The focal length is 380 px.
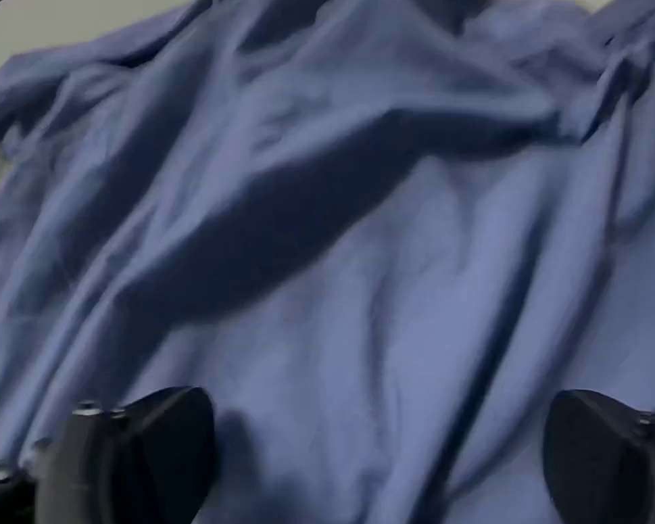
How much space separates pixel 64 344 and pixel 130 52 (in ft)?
0.558

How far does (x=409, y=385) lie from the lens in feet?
0.367

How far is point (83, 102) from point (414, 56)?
0.600ft

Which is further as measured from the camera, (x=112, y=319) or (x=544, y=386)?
(x=112, y=319)

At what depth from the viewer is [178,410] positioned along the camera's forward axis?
0.090m

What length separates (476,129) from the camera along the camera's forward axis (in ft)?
0.438

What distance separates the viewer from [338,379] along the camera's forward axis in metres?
0.117

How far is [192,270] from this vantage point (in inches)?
5.14

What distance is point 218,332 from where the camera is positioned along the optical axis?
0.136 m

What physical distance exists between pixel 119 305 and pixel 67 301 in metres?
0.041

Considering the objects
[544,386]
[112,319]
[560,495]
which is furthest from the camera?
[112,319]

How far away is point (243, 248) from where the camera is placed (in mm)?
132

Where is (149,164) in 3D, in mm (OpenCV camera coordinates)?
(-80, -41, 156)

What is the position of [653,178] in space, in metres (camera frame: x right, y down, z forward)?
(0.133, -0.031, 0.117)

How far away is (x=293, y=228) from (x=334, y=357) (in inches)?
1.83

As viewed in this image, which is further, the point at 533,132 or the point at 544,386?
the point at 533,132

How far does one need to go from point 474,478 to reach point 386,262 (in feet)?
0.251

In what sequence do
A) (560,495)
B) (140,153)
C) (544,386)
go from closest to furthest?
(560,495), (544,386), (140,153)

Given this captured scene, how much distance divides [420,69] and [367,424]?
5.26 inches

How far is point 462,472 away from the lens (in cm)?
10.2

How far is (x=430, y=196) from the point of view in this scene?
132mm

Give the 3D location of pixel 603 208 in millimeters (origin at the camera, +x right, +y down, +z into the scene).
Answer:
(99, -17, 113)

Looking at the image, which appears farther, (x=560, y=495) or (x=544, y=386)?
(x=544, y=386)
